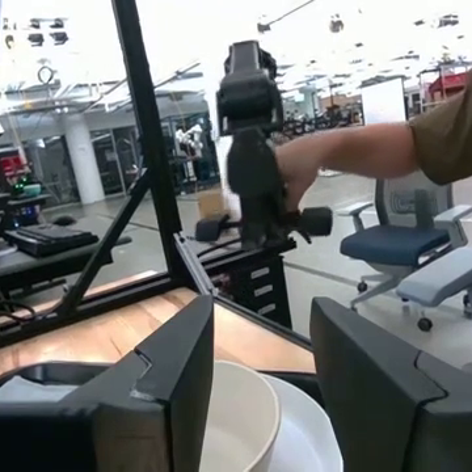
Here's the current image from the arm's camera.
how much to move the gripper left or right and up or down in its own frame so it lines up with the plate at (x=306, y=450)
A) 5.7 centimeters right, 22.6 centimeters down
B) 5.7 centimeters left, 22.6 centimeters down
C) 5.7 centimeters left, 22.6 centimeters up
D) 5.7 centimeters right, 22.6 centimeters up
A) 5.7 centimeters right, 22.6 centimeters down
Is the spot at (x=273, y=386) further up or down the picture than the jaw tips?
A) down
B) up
A) down
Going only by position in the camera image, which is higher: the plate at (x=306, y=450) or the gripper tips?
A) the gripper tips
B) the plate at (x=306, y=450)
A) the gripper tips
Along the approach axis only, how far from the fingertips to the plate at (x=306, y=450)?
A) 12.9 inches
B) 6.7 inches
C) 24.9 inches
B) 6.7 inches
